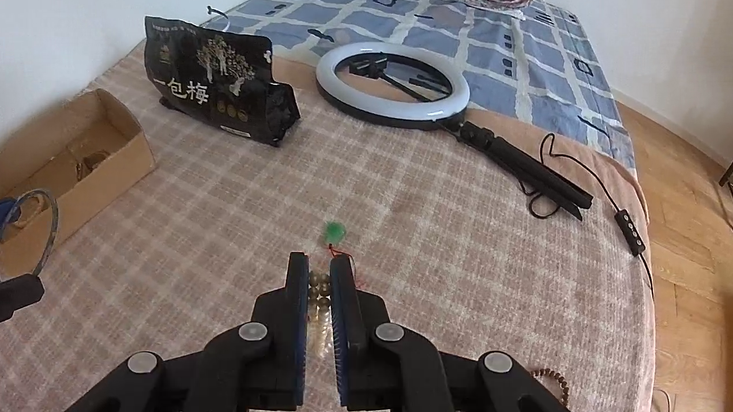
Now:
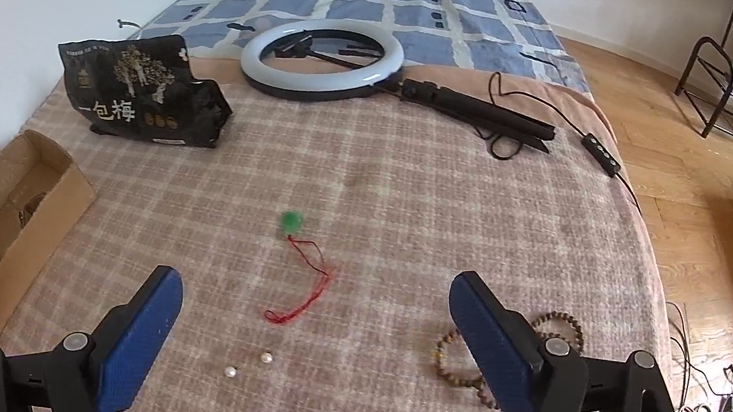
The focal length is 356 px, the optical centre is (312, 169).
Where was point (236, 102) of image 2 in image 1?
[305, 108]
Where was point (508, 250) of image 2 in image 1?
[522, 303]
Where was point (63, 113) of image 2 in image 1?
[134, 78]
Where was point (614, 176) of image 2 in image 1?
[637, 256]
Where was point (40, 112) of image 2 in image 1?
[111, 72]
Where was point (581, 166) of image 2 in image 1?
[608, 239]
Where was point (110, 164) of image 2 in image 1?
[174, 139]
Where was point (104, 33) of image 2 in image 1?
[186, 10]
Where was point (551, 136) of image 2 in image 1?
[587, 205]
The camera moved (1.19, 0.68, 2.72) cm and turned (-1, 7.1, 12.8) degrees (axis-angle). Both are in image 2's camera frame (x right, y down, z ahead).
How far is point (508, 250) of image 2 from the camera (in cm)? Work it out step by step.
Same point in image 1: (522, 303)
Lens distortion: too large to triangulate
Depth by eye ≈ 29.7 cm
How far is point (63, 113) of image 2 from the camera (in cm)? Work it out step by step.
Same point in image 1: (134, 78)
Lens distortion: too large to triangulate
Depth by eye ≈ 51.3 cm
